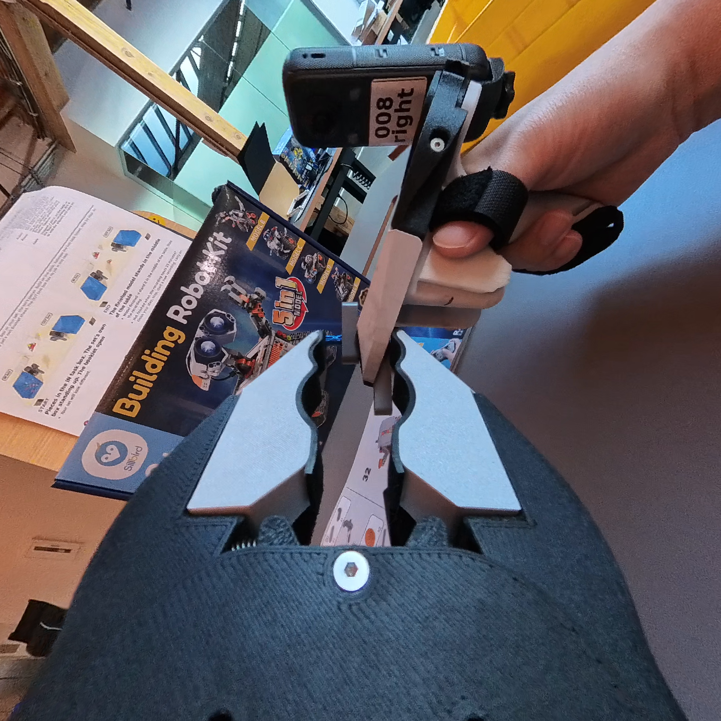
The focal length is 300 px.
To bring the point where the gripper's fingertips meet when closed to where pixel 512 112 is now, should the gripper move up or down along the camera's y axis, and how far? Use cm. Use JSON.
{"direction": "up", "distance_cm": 26.4}

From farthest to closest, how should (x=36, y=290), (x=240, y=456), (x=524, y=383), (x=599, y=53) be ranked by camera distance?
(x=36, y=290)
(x=524, y=383)
(x=599, y=53)
(x=240, y=456)

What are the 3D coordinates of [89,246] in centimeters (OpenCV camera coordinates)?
(-34.8, -14.6, 38.9)

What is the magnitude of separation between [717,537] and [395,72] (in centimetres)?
24.8

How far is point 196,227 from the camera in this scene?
4.207 meters

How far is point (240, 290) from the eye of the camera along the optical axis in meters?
0.321

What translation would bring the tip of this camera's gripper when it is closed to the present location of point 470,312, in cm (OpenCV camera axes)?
(6.0, -1.1, 1.1)

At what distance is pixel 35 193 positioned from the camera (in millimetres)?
439

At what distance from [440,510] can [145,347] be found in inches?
12.09

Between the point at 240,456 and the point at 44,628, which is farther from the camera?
the point at 44,628

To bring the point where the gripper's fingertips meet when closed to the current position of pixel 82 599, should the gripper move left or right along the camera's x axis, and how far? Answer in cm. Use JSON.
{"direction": "left", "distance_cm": 4.6}

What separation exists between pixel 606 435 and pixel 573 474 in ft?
0.084

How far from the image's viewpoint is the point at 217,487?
0.221ft

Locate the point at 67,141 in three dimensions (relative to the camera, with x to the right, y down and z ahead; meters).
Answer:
(-3.291, -2.460, 3.396)

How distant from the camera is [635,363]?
0.512 ft

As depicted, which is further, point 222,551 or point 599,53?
point 599,53

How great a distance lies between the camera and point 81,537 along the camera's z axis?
4.727 meters

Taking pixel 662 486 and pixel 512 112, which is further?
pixel 512 112

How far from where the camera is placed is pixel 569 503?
64mm

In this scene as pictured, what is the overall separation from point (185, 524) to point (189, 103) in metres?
3.477

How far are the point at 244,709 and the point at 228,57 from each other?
593.8 centimetres

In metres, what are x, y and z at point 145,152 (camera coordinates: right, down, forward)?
(-2.525, -2.442, 3.553)

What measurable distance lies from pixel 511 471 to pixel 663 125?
0.546ft

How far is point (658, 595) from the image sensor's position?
11.8 cm

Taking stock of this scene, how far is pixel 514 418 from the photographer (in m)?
0.195

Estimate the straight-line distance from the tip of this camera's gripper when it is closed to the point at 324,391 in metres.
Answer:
0.229

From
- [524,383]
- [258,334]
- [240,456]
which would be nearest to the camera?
[240,456]
